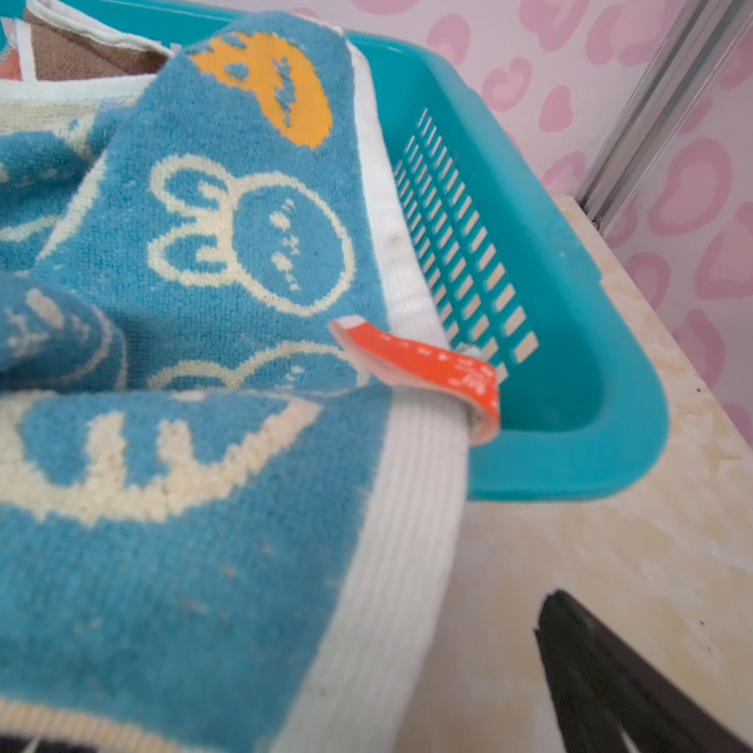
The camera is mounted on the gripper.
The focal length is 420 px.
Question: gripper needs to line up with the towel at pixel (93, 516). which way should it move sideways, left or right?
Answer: left

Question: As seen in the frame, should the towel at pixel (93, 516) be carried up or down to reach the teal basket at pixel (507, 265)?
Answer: up

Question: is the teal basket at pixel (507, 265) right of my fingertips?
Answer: yes

